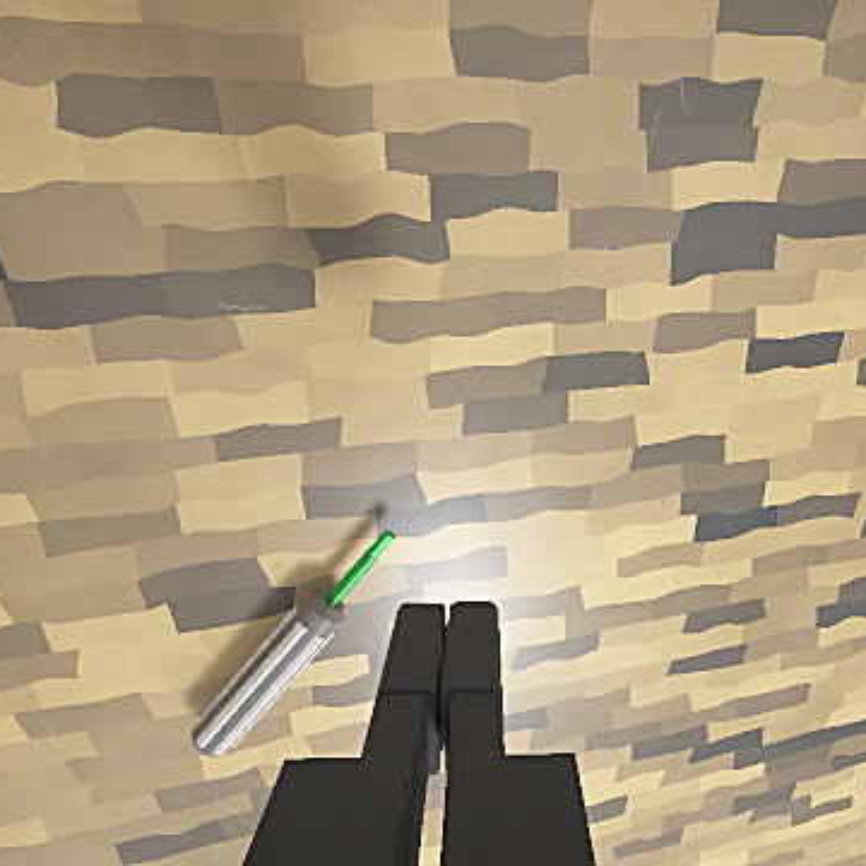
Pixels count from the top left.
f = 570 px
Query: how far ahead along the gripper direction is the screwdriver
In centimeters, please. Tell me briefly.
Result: The screwdriver: 6.1 cm.
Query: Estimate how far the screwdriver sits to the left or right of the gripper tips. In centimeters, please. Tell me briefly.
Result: Around 6.7 cm left.
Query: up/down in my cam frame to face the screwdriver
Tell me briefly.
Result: Down, in the camera frame.
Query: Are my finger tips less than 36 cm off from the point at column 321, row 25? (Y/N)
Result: Y
